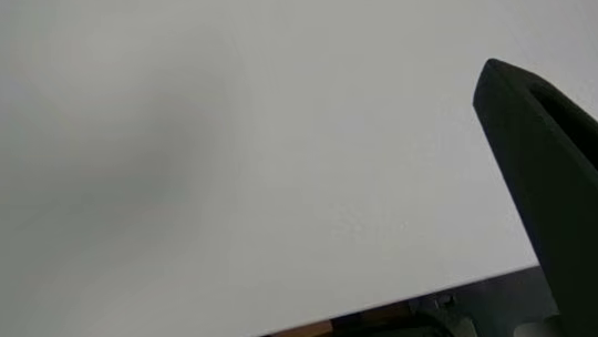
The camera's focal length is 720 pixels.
Q1. 13 centimetres — is the point at 251,202 closer than that to the camera?
A1. no

Q2. Please report the distance between the lens and the point at 440,50. Round it.
A2. approximately 27 centimetres

Q3. Camera distance of the point at 235,173? Round it.
A3. approximately 27 centimetres

Q4. Please tell me the depth of the point at 295,180 as seen from the camera. Round it.
A4. approximately 27 centimetres

